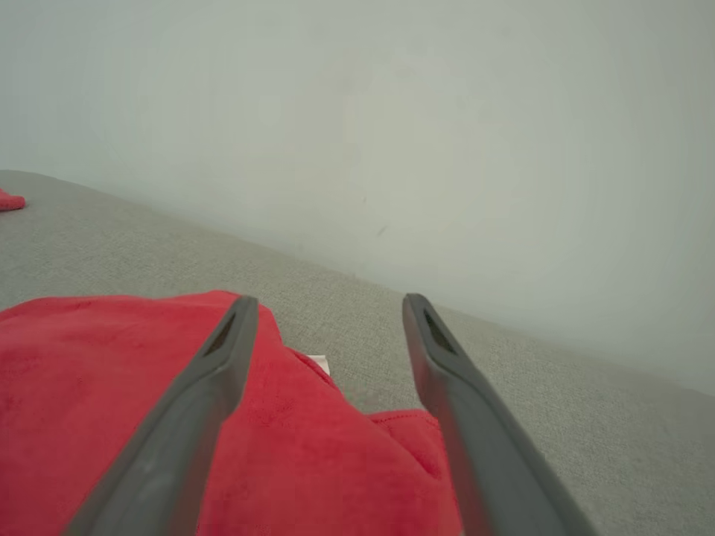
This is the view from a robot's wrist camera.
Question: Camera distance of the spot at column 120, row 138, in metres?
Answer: 0.575 metres

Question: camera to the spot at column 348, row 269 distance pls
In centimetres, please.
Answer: 54.7 centimetres

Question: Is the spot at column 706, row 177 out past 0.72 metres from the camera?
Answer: no

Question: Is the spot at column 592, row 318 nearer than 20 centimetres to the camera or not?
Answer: no

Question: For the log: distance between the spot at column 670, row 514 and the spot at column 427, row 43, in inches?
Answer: 17.4 inches

